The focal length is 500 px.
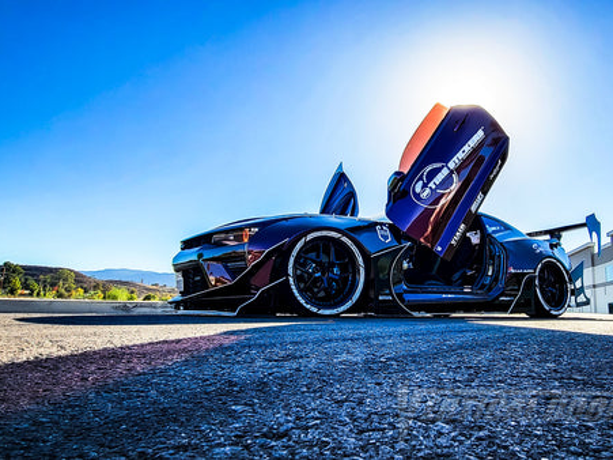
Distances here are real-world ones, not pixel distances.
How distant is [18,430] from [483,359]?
1531mm

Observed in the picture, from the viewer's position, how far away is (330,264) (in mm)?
5457

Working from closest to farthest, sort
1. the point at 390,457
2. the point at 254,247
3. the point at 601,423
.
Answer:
1. the point at 390,457
2. the point at 601,423
3. the point at 254,247

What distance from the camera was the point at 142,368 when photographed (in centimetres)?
158

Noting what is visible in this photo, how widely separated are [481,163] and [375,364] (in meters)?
4.96

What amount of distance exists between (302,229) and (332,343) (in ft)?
9.63

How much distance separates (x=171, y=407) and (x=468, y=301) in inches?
222

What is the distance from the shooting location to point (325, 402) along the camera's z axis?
1.16 m

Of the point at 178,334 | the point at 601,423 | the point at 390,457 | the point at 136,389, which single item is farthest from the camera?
the point at 178,334

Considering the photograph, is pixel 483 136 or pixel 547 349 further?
pixel 483 136

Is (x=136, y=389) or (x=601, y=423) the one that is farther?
(x=136, y=389)

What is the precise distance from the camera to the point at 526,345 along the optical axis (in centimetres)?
236

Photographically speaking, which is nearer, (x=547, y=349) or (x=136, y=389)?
(x=136, y=389)

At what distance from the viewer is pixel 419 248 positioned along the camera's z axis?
627cm

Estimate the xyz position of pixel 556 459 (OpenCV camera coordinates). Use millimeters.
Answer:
(391, 358, 774)

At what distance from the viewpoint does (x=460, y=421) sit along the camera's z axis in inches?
38.9

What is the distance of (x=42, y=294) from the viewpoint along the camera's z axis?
12062 mm

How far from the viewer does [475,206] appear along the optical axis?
20.3 feet

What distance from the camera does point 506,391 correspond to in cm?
129

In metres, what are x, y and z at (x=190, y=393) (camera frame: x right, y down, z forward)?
(-0.29, 0.41, 1.23)

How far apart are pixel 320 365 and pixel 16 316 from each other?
423 centimetres

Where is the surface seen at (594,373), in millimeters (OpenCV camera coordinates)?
(919, 457, 1581)

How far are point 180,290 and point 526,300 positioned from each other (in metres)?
4.66
